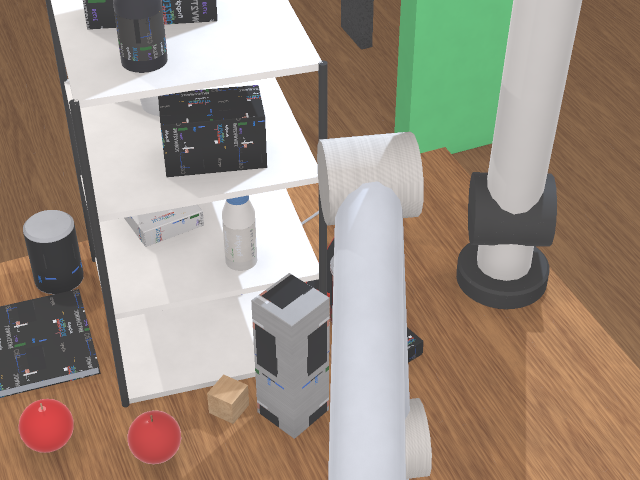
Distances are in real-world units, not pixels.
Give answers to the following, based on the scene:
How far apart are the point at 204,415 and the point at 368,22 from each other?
2.380m

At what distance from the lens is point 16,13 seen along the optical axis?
12.863 feet

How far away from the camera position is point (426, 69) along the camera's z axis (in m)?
3.045

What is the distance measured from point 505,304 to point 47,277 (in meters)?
0.676

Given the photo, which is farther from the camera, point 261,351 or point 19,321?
point 19,321

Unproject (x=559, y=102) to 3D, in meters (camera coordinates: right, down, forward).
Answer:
(0.307, -0.176, 1.443)

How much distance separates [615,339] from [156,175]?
5.404ft

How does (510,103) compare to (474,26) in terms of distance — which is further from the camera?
(474,26)

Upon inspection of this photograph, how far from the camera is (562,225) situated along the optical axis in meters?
3.034

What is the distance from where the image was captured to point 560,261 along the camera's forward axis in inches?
115.06

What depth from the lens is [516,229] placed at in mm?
1580

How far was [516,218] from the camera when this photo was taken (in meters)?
1.572

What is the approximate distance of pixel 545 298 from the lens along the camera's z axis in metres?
1.680

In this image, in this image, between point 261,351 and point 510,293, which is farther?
point 510,293

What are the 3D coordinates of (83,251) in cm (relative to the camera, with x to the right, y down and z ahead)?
(-37.1, 1.8, 176.4)

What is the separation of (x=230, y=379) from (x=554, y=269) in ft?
5.166

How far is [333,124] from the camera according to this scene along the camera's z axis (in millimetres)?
3400

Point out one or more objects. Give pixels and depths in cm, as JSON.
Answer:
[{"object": "block", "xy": [228, 399], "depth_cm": 147.8}, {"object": "box", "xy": [213, 130], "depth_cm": 133.4}]
